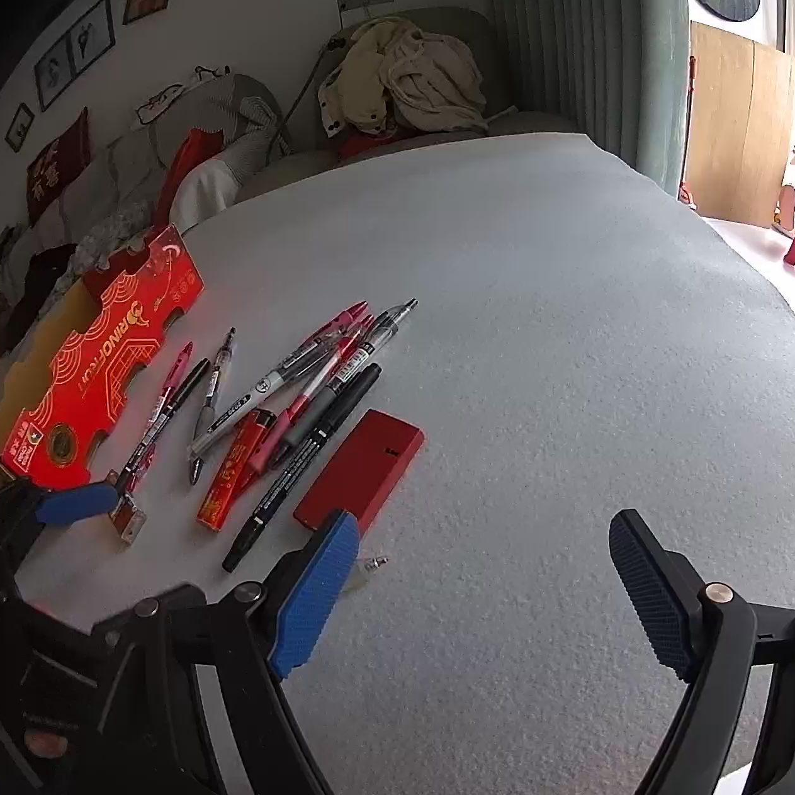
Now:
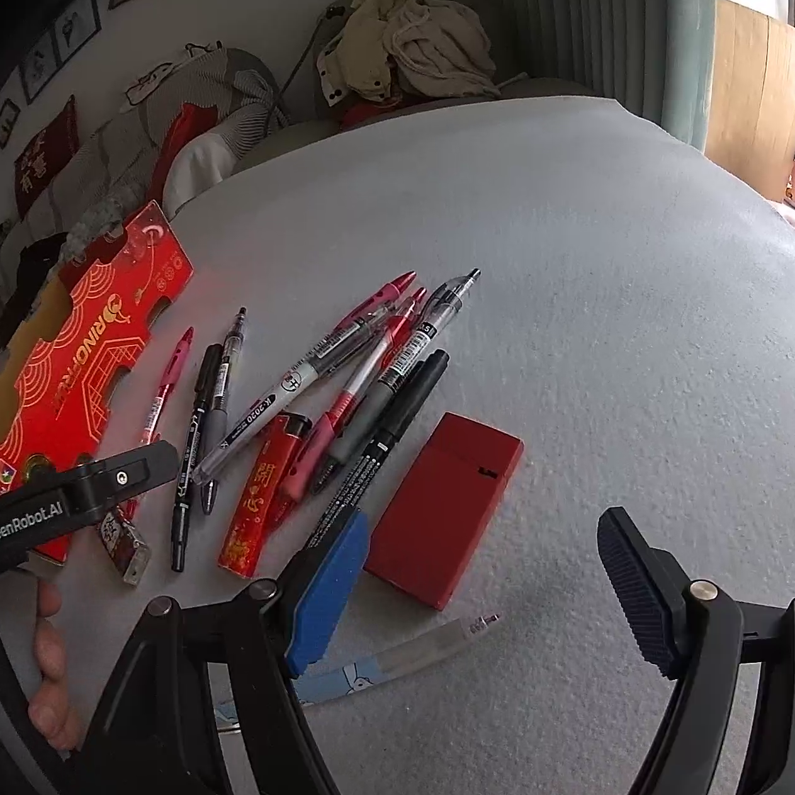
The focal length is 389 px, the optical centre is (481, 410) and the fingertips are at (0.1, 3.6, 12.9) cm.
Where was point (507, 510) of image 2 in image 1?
[406, 483]
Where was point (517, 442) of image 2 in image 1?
[417, 431]
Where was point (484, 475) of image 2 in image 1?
[389, 454]
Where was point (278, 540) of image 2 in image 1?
[243, 501]
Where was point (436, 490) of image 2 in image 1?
[354, 464]
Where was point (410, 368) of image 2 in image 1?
[350, 377]
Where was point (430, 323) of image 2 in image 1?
[370, 343]
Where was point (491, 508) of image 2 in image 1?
[391, 480]
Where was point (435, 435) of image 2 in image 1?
[359, 425]
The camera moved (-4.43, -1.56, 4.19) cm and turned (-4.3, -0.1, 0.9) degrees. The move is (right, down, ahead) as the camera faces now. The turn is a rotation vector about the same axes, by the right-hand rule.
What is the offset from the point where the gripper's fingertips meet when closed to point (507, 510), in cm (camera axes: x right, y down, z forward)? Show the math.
In image 1: (406, 483)
Lens distortion: small
With the camera's turn undone = (406, 483) rotated by (4.3, 0.1, -0.9) degrees = (408, 454)
Shift in x = 408 − 507 = -99 px
Pixels from centre = 408 − 481 = -73 px
Depth = (focal length × move right − pixels from centre × move ahead) ÷ shift = (389 × (-4.43) − (-73) × 4.19) ÷ (-99) = (-1723.27 − (-305.87)) ÷ (-99) = -1417.4 ÷ (-99) = 14.3 cm
Right of the camera = (x − centre x) × depth ÷ focal length = (507 − 481) × 14.3 ÷ 389 = 1.0 cm
Down from the camera = (y − centre y) × depth ÷ focal length = (510 − 410) × 14.3 ÷ 389 = 3.7 cm
From the fingertips = (right, down, depth) − fingertips = (1.0, 3.7, 14.3) − (0.1, 3.6, 12.9) = (0.9, 0.1, 1.4) cm
If I closed now, would that point be between the fingertips? maybe
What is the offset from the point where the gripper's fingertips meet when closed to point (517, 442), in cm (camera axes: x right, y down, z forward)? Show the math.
In image 1: (417, 431)
Lens distortion: small
With the camera's turn undone = (417, 431) rotated by (4.3, 0.1, -0.9) degrees = (418, 403)
Shift in x = 418 − 517 = -99 px
Pixels from centre = 418 − 481 = -63 px
Depth = (focal length × move right − pixels from centre × move ahead) ÷ shift = (389 × (-4.43) − (-63) × 4.19) ÷ (-99) = (-1723.27 − (-263.97)) ÷ (-99) = -1459.3 ÷ (-99) = 14.7 cm
Right of the camera = (x − centre x) × depth ÷ focal length = (517 − 481) × 14.7 ÷ 389 = 1.4 cm
Down from the camera = (y − centre y) × depth ÷ focal length = (442 − 410) × 14.7 ÷ 389 = 1.2 cm
From the fingertips = (right, down, depth) − fingertips = (1.4, 1.2, 14.7) − (0.1, 3.6, 12.9) = (1.3, -2.4, 1.8) cm
If I closed now, would that point be between the fingertips? no
